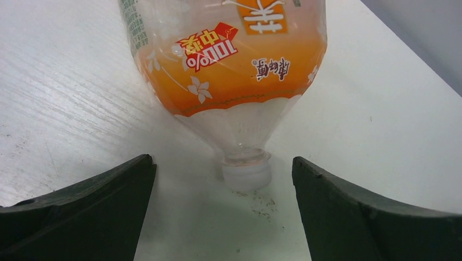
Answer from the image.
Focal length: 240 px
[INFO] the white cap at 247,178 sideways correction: 0.016 metres to the right
